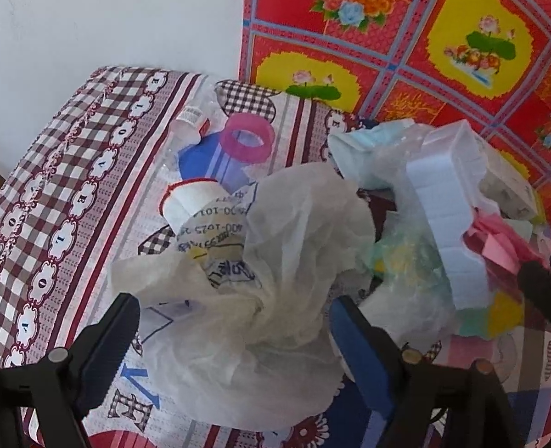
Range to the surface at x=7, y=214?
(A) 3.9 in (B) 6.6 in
B
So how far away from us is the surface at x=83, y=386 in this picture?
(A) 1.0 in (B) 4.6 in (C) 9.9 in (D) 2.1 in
D
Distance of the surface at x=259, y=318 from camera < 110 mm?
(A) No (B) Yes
A
